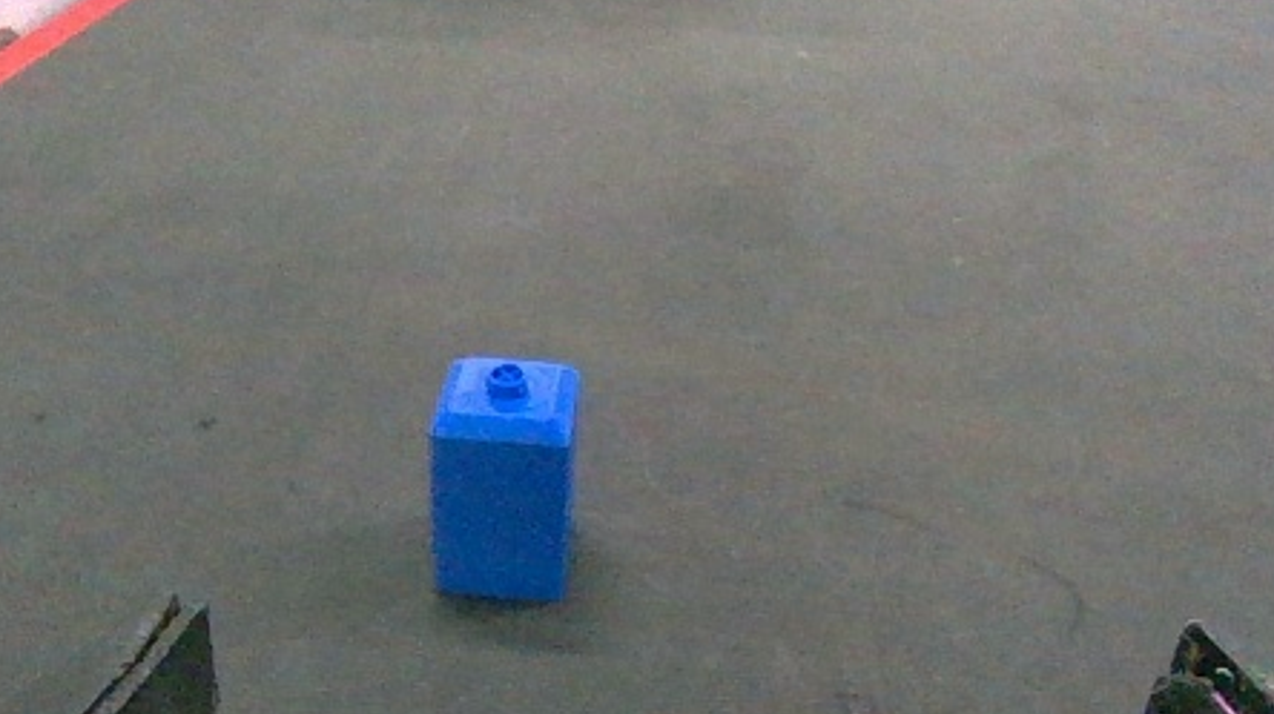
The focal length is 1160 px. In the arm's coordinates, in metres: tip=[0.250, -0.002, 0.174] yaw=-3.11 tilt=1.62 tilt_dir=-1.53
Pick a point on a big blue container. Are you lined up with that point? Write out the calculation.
Big blue container: at (506, 417)
Going straight down, the gripper lands: below the picture
Gap right in the picture ~ -0.036 m
Gap up in the picture ~ 0.236 m
Picture right, in the arm's axes = (cos(yaw), sin(yaw)) = (cos(-3.11), sin(-3.11)) = (-1.000, -0.032)
Picture up, in the arm's axes = (-sin(yaw), cos(yaw)) = (0.032, -1.000)
Move = gap right * picture right + gap up * picture up = -0.036 * (-1.000, -0.032) + 0.236 * (0.032, -1.000) = (0.044, -0.235) m
New position = tip + move = (0.250, -0.002) + (0.044, -0.235) = (0.294, -0.237) m
Length of the move = sqrt(0.044**2 + (-0.235)**2) = 0.239 m
Lined up (within 0.02 m)? 0.239 >= 0.02, so no
